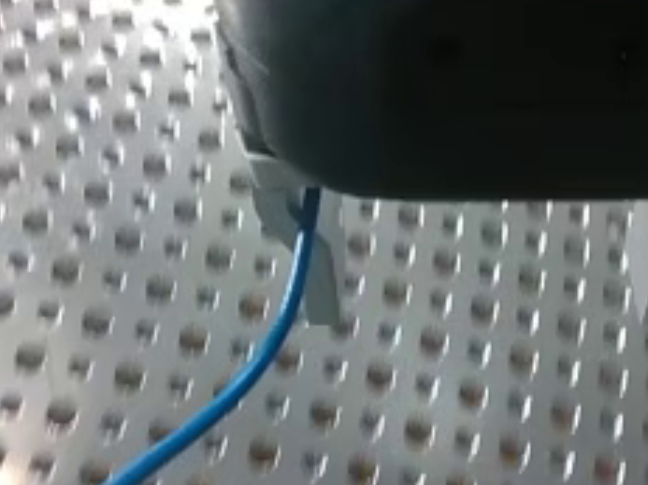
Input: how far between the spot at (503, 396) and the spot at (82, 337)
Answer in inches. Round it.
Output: Looks like 5 inches.
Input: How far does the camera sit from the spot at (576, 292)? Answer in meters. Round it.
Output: 0.27 meters or so.
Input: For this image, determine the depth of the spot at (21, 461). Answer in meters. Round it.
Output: Approximately 0.24 meters.
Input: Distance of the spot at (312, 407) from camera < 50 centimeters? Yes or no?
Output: Yes
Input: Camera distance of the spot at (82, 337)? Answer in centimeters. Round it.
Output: Maybe 26 centimeters.
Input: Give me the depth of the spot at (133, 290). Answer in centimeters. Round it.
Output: Depth: 27 centimeters.
